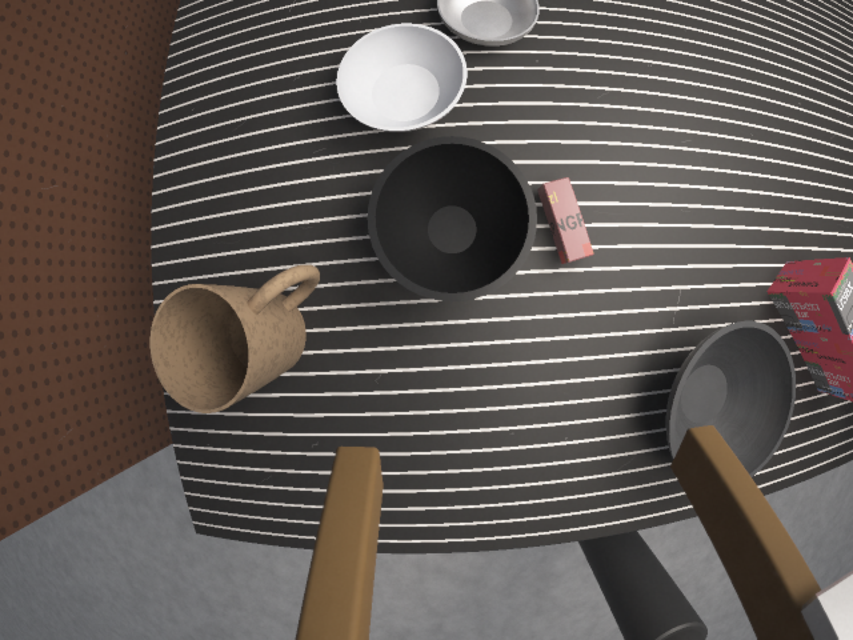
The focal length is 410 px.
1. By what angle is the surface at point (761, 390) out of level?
About 52 deg.
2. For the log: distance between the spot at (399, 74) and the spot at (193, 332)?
About 9.7 inches.
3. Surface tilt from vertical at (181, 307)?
About 1 deg.
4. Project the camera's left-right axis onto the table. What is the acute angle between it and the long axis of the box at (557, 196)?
About 73 deg.
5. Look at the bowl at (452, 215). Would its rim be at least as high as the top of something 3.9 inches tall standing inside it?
No.
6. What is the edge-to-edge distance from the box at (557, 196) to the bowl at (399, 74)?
About 3.2 inches.
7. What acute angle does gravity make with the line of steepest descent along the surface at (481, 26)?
About 90 deg.
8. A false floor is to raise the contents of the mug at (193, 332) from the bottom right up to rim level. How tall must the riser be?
About 3.6 inches.
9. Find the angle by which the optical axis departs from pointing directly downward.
About 5 deg.
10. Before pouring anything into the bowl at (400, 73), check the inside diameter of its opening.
About 3.5 inches.
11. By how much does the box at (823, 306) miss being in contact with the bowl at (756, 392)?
About 1.8 inches.
